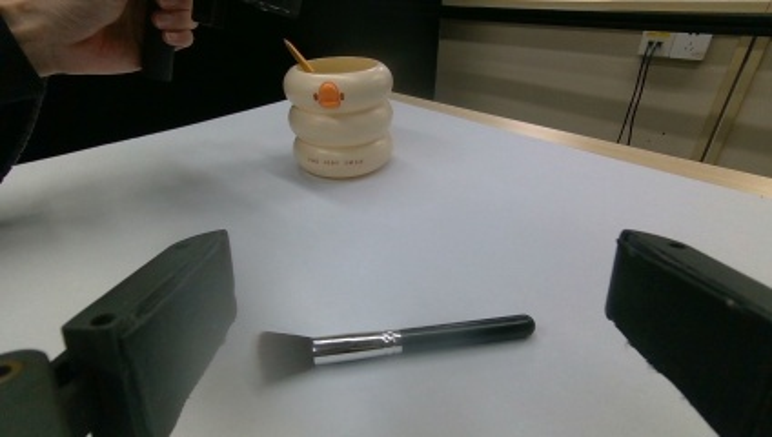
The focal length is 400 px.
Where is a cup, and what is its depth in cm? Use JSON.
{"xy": [339, 95], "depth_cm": 33.1}
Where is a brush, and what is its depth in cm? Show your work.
Location: (290, 352)
Edge pixels: (261, 355), (525, 338)
Size in pixels = √((525 − 261)² + (355 − 338)²) = 265 px
Actual size ≈ 14.1 cm
Distance from the camera = focal length × actual size ÷ size in pixels = 400 × 14.1 ÷ 265 = 21.3 cm
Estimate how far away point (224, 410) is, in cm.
18.3
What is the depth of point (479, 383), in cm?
19.0
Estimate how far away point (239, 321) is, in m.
0.230
